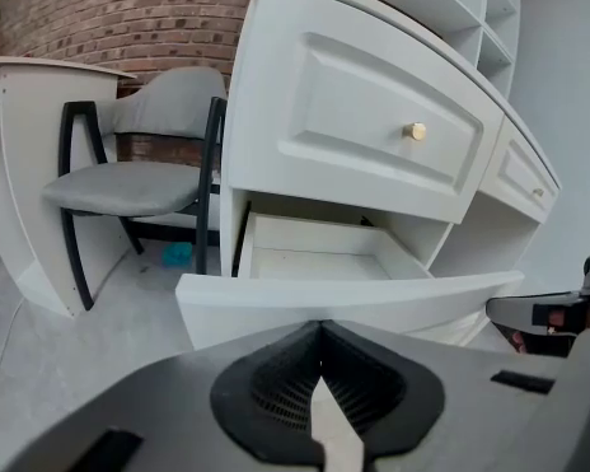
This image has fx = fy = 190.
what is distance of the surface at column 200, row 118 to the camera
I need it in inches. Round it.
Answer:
22 in
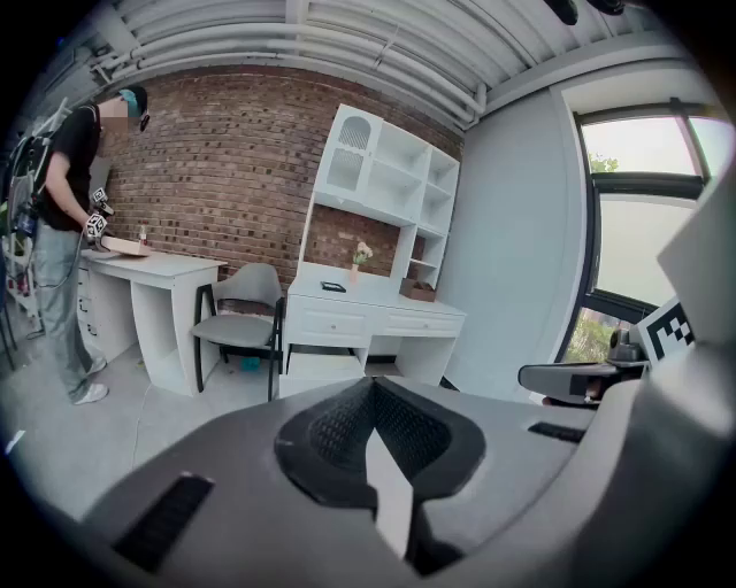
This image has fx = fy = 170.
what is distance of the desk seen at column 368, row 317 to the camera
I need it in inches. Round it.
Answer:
31 in
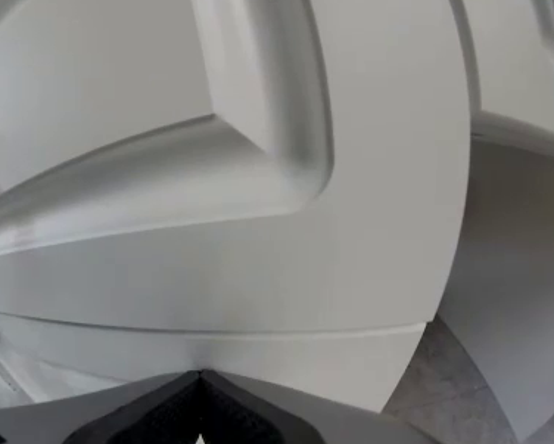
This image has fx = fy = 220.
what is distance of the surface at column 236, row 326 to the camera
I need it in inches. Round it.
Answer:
3 in
